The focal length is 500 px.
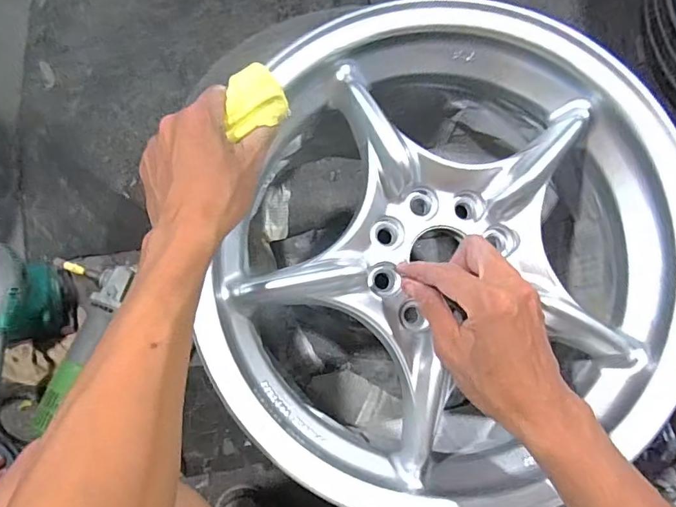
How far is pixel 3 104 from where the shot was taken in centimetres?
82.0

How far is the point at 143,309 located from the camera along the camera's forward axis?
11.04 inches

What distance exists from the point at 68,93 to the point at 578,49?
2.538 ft

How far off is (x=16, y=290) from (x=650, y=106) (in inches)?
27.50

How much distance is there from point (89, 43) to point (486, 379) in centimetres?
87.0

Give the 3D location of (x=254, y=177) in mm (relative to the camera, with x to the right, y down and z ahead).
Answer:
(-61, -54, 366)

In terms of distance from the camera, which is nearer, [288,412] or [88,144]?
[288,412]

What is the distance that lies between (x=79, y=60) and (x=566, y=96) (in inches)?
30.64

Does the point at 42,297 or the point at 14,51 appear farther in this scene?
the point at 14,51

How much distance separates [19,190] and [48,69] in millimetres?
225

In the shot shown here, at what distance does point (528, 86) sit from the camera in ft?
1.504

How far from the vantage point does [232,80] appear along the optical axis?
0.392 m

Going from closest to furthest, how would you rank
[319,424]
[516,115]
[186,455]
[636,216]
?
[319,424], [636,216], [516,115], [186,455]

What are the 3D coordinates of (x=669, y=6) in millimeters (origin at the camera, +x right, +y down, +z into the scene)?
(502, -370, 837)

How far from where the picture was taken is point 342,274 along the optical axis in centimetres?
39.6

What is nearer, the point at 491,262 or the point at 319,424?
the point at 491,262

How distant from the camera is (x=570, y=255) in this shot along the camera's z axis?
555mm

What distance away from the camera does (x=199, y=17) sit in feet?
2.983

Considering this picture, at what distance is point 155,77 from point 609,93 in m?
0.700

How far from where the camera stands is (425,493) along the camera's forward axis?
38.7 cm

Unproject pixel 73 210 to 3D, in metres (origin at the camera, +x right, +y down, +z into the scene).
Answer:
(-0.418, -0.065, 0.772)

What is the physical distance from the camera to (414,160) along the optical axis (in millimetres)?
416

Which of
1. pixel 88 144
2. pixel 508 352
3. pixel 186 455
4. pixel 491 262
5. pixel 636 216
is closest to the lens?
pixel 508 352
